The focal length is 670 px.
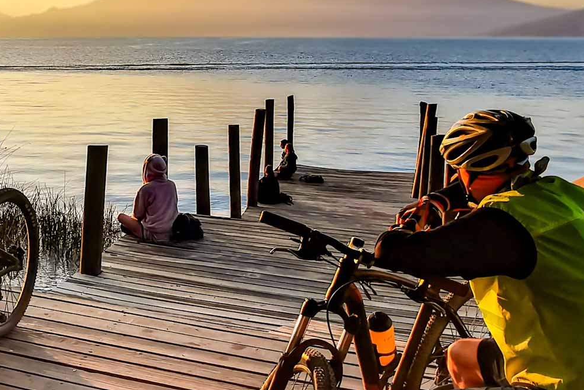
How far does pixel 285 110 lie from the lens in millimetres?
32198

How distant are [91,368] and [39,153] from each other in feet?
57.7

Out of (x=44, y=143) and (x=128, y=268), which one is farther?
(x=44, y=143)

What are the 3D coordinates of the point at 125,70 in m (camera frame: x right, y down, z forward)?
(-13.42, -10.03, 52.87)

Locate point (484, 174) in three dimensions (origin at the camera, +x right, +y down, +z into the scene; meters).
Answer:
(0.56, -0.06, 2.08)

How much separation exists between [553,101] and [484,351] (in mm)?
40371

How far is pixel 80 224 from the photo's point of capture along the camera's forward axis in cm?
963

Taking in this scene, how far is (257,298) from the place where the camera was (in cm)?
488

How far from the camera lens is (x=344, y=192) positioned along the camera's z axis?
10500 millimetres

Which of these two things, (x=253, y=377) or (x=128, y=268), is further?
(x=128, y=268)

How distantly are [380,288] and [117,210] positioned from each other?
324 inches

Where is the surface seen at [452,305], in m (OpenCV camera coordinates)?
(0.61, 0.43, 2.72)

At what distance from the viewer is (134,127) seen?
78.9 ft

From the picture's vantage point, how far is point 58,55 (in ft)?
236

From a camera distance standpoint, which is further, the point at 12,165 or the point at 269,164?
the point at 12,165

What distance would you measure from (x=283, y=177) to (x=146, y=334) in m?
7.63

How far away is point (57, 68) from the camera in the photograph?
2107 inches

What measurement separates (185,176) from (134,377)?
13.3 metres

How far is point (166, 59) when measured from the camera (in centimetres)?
6992

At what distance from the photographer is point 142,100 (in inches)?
1270

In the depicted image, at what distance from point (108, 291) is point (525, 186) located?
335cm

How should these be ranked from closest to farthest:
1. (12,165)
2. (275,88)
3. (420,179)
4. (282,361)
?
(282,361) → (420,179) → (12,165) → (275,88)

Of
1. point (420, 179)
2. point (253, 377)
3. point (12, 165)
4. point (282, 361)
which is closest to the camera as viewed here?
point (282, 361)
